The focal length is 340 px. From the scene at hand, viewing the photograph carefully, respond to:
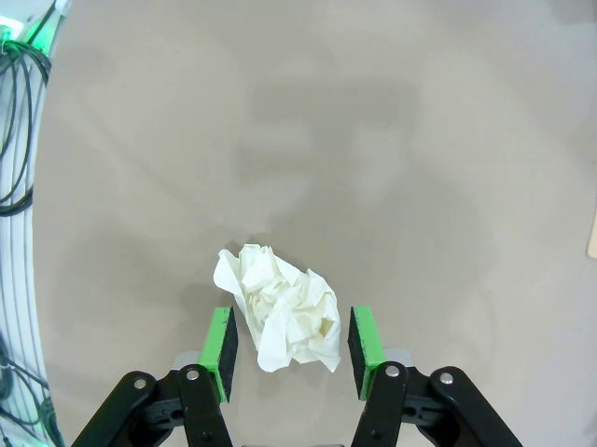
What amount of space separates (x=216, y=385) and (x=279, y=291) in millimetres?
56

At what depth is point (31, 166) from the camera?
30.0cm

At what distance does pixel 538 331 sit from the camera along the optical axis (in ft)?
0.55

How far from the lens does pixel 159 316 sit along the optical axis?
172mm

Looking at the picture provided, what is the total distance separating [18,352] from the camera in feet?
1.15

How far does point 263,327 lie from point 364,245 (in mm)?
61

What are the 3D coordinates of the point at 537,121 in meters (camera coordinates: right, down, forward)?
(0.132, -0.061, 0.147)

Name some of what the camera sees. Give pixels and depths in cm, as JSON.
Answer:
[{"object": "crumpled paper ball", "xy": [278, 318], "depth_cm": 14.3}, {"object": "table", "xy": [373, 140], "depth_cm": 15.3}]

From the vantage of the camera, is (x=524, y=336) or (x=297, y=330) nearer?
(x=297, y=330)

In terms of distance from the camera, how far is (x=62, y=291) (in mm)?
173

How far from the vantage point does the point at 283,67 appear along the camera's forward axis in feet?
0.49

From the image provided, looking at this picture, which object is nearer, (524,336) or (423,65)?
(423,65)

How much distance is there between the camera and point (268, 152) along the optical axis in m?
0.16

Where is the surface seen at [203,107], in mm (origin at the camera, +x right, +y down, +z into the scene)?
(-46, -60, 153)

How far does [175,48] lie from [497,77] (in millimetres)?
168

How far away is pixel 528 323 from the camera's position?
166mm

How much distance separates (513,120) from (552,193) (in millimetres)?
48
